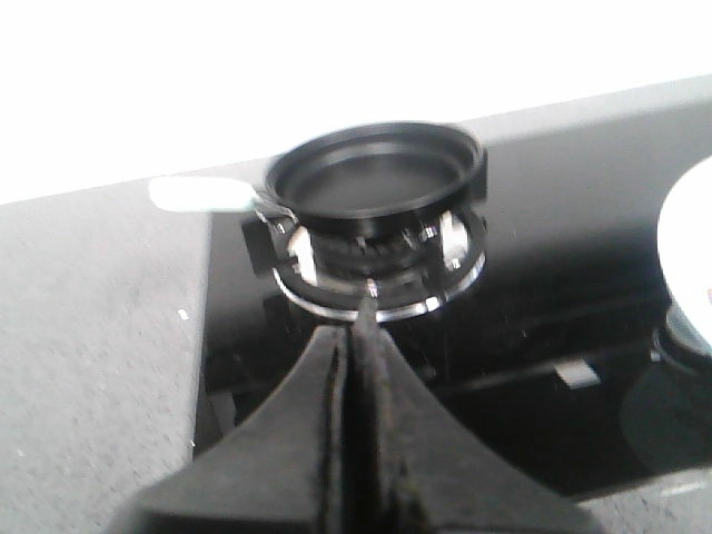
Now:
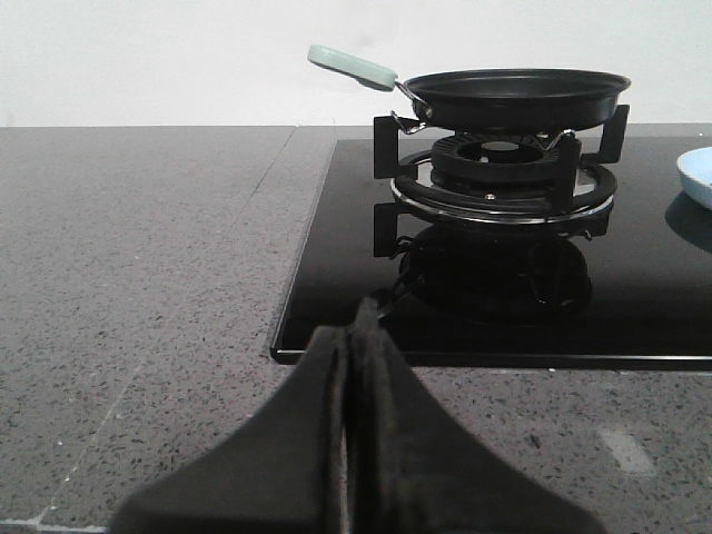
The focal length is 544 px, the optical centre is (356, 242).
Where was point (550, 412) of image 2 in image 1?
out of view
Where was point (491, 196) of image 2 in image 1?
[372, 283]
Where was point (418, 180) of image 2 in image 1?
[301, 270]
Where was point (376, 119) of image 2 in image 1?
[244, 227]
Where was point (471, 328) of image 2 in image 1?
hidden
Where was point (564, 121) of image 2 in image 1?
[426, 221]
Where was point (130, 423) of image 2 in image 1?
out of view
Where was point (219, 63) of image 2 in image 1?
[63, 125]
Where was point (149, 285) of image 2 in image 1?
[39, 497]
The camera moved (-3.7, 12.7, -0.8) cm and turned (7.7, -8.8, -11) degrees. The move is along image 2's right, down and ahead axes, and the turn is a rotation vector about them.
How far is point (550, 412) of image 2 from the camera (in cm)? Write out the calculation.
In image 1: out of view, so can't triangulate
Depth ≈ 21.9 cm
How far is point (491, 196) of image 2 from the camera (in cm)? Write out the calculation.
In image 1: (372, 283)
Lens distortion: small
Without the rotation = (372, 283) rotated by (-7.7, 8.8, 11) degrees = (442, 369)
Parallax in y = 369 − 196 = 173 px
Pixels from centre = 369 − 242 = 127 px
Depth = (focal length × move down − pixels from centre × move ahead) ÷ parallax = (544 × 12.7 − 127 × (-0.8)) ÷ 173 = (6908.8 − (-101.6)) ÷ 173 = 7010.4 ÷ 173 = 40.5 cm
